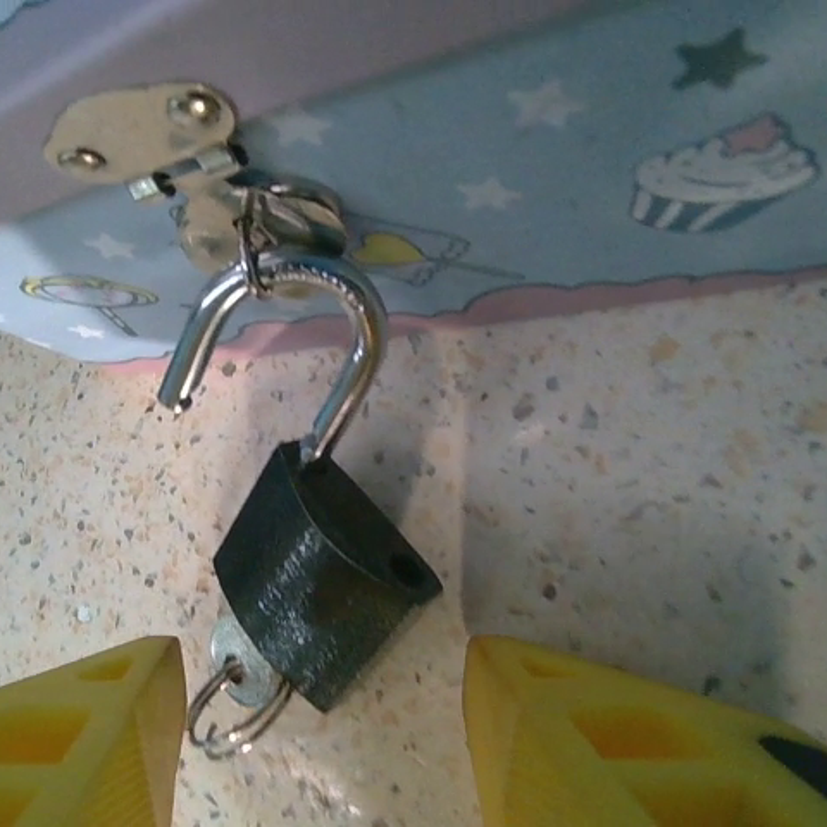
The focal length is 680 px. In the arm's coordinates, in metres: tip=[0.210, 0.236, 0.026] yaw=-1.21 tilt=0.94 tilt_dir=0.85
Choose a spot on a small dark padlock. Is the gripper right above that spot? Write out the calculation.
Small dark padlock: pixel (321, 578)
Going straight down, the gripper lands at: (343, 670)
Gap right in the picture: about 0.000 m
Gap up in the picture: about 0.013 m
Picture right, in the arm's axes = (cos(yaw), sin(yaw)) = (cos(-1.21), sin(-1.21)) = (0.353, -0.936)
Picture up, in the arm's axes = (-sin(yaw), cos(yaw)) = (0.936, 0.353)
Move = gap right * picture right + gap up * picture up = 0.000 * (0.353, -0.936) + 0.013 * (0.936, 0.353) = (0.012, 0.005) m
Target = tip + move = (0.210, 0.236) + (0.012, 0.005) = (0.222, 0.241) m
Length of the move = sqrt(0.012^2 + 0.005^2) = 0.013 m
Lined up (within 0.02 m)? 0.013 < 0.02, so yes
